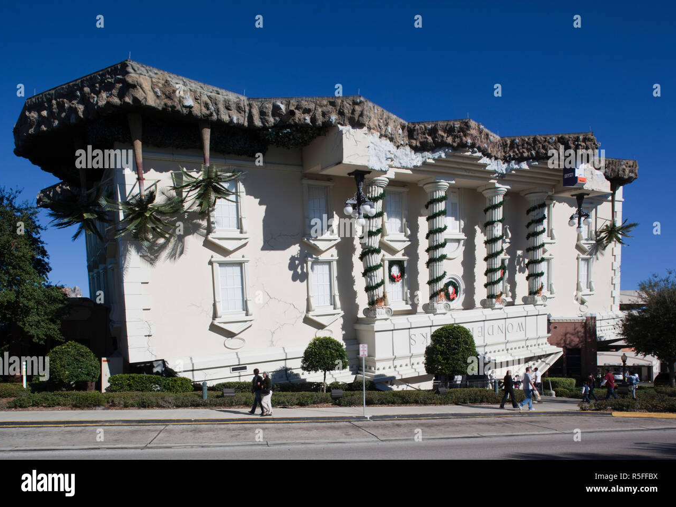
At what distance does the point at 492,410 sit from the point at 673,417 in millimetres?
6171

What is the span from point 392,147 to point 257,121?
6.51 metres

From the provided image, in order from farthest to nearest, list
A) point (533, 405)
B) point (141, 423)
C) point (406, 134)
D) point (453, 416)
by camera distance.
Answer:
point (406, 134) > point (533, 405) > point (453, 416) > point (141, 423)

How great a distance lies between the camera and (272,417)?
1437cm

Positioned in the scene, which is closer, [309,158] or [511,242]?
[309,158]

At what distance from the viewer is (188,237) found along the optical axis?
19220 millimetres

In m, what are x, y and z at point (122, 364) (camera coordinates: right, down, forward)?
(-8.38, 4.29, 18.73)

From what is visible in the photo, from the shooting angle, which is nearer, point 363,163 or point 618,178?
point 363,163

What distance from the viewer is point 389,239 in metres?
24.6

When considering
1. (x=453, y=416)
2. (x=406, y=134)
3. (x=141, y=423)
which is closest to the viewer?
(x=141, y=423)

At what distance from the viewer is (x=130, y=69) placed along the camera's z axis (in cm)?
1652

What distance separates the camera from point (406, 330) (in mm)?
22850

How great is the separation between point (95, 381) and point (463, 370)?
14.5 m

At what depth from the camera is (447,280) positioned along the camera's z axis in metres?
26.8

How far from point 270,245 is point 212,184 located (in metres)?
3.96

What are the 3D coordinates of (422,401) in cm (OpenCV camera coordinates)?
(317, 555, 1810)

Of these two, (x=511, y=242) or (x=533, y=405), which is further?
(x=511, y=242)

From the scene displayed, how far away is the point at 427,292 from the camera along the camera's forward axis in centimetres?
2625

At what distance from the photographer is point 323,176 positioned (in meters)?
22.7

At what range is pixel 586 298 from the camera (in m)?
33.8

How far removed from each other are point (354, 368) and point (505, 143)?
49.3ft

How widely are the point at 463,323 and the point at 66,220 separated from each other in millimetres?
19158

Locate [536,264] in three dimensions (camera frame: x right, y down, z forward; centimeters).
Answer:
(1229, 70, 2973)
